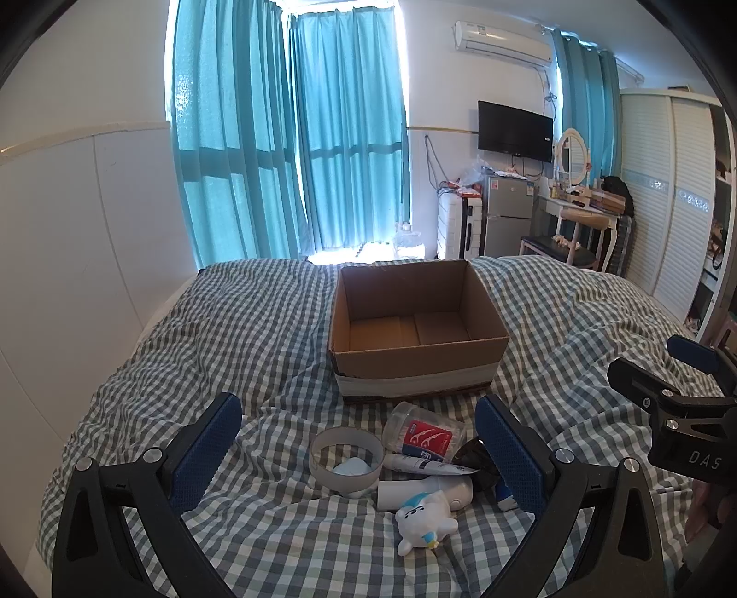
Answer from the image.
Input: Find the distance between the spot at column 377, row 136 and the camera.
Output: Depth: 2.02 m.
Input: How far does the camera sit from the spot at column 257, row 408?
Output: Maybe 0.37 m.
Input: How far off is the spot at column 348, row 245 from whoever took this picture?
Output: 2.53 m, roughly.
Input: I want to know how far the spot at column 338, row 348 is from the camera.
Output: Approximately 0.36 m.
